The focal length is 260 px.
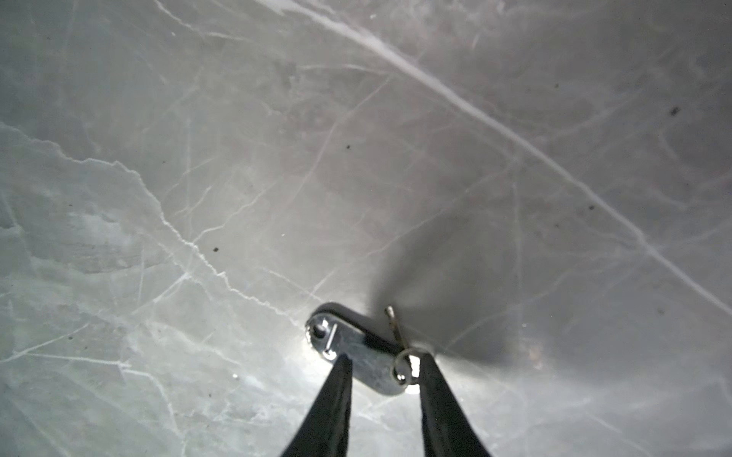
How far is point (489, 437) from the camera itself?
104mm

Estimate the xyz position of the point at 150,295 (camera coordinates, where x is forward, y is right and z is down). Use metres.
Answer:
(0.132, -0.121, 0.036)

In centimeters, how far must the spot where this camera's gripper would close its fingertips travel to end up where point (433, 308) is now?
2.8

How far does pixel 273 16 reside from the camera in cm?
9.8

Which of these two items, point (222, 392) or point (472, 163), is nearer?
point (472, 163)

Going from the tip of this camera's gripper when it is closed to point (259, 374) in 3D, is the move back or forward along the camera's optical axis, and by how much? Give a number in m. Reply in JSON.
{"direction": "forward", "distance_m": 0.030}

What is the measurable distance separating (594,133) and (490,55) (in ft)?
0.14

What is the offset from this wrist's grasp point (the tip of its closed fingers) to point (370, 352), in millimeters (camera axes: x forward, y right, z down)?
(14, -4, 2)

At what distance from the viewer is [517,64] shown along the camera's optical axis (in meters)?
0.08

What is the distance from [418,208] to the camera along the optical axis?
0.10 meters

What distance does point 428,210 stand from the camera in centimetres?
9.6

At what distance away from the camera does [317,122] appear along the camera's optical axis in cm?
10.0

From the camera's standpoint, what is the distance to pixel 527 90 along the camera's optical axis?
84mm

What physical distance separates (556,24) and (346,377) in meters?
0.13

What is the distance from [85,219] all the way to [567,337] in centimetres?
22.8

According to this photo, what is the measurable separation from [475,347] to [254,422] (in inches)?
4.59

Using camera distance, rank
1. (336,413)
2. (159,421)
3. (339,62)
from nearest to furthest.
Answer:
(336,413) < (339,62) < (159,421)

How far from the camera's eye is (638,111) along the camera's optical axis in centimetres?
7.9

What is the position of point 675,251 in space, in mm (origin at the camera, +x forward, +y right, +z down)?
(82, 93, 10)

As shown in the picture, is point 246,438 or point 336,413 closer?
point 336,413

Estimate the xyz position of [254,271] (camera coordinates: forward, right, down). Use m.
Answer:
(0.116, -0.059, 0.022)

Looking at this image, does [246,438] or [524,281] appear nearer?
[524,281]

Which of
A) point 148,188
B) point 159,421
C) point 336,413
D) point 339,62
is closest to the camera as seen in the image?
point 336,413

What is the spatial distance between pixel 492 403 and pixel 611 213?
0.08 m

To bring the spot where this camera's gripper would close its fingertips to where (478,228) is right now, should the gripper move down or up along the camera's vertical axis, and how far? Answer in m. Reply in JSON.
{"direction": "up", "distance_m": 0.048}

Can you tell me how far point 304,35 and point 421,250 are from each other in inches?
3.47

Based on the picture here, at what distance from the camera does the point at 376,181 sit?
9.9cm
